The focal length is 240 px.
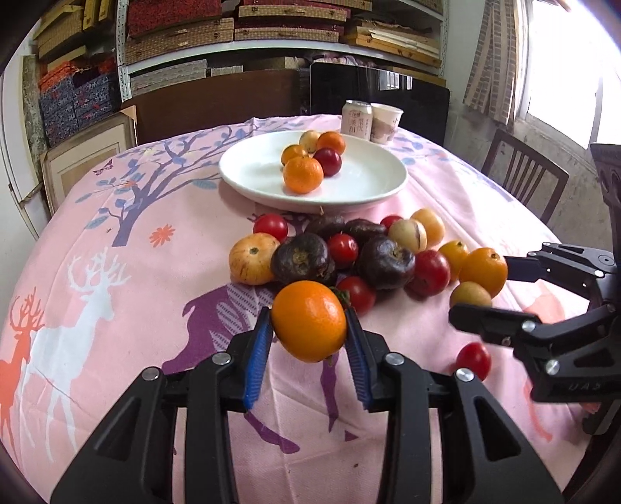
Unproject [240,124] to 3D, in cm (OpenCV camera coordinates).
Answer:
(-16.4, -32.4, 51.2)

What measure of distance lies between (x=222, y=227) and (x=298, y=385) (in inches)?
6.81

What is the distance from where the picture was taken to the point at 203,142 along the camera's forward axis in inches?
17.36

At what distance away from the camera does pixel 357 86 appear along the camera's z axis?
3.200 feet

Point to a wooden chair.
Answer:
(521,176)

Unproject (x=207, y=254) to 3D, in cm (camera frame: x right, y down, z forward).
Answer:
(-9.4, -0.1, 21.1)

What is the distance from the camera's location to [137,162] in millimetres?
385

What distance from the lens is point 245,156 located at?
1.085ft

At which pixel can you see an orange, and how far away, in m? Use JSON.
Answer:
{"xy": [308, 327], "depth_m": 0.100}

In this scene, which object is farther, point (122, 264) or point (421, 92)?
point (421, 92)

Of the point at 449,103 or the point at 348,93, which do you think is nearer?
the point at 348,93

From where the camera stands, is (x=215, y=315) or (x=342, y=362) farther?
(x=215, y=315)

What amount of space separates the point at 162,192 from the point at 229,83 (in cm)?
93.3

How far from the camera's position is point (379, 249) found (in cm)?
16.3

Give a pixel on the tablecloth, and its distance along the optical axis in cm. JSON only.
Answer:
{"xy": [155, 271], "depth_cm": 19.2}

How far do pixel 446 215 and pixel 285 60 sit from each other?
1.174 meters

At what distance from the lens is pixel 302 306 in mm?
104

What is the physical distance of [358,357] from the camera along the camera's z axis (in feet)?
0.279

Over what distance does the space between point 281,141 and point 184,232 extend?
24.6cm

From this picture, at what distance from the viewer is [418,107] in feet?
3.691
